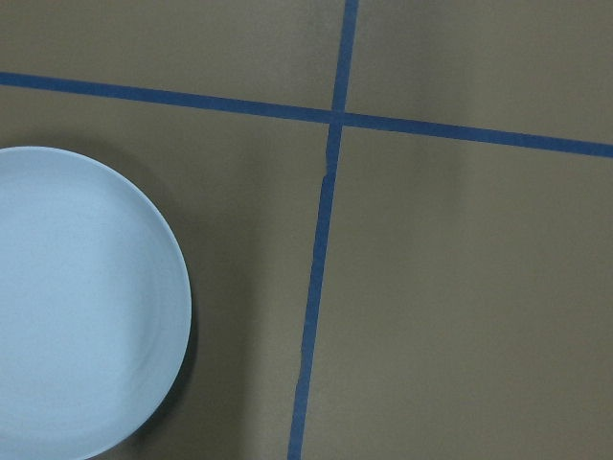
- point 191,289 distance from viewpoint: 34 centimeters
- the blue plate located at 76,307 distance from lens: 34 centimeters
- depth to point 207,275: 34 centimeters
- depth at point 460,194: 34 centimeters
- depth of point 26,68: 34 centimeters
